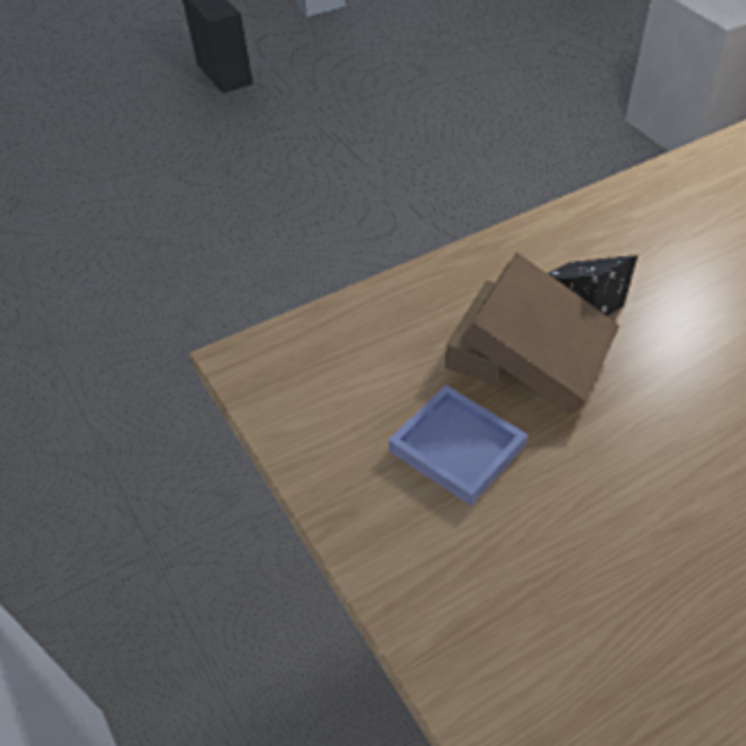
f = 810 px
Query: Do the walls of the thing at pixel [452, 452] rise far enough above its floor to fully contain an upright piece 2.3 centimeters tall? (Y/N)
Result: N
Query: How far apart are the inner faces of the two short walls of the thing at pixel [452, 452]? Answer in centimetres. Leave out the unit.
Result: 9.1
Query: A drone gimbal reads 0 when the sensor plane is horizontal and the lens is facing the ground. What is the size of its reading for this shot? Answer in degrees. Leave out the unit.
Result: 42
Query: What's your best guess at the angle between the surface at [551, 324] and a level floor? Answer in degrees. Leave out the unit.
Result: 24
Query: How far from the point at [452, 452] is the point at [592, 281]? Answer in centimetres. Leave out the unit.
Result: 25.8
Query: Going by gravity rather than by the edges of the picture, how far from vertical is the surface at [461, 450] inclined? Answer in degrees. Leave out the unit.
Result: 90
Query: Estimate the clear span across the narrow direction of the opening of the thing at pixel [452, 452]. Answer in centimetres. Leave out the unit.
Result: 7.9
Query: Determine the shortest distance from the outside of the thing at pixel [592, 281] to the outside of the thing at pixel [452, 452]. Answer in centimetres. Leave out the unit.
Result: 19.0
